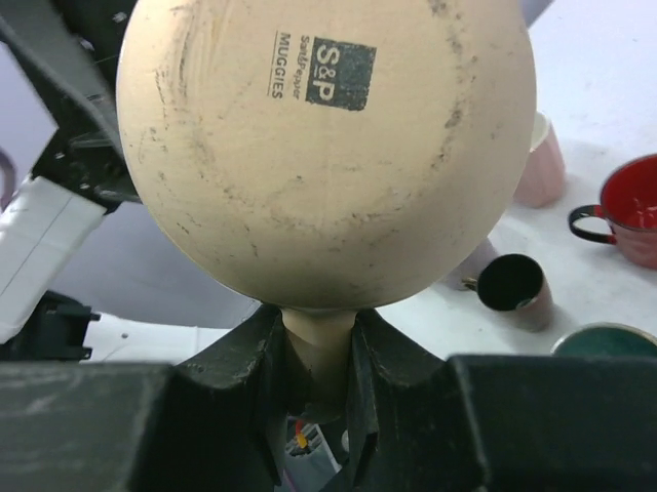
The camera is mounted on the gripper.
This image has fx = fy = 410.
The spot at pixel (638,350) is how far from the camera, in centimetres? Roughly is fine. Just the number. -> 34
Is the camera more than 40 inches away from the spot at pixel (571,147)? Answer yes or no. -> No
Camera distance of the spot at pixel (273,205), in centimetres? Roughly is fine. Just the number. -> 9
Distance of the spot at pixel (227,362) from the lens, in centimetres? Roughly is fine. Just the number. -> 8
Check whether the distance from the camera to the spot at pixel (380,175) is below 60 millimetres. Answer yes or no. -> No
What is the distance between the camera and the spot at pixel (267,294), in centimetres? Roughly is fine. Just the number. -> 10
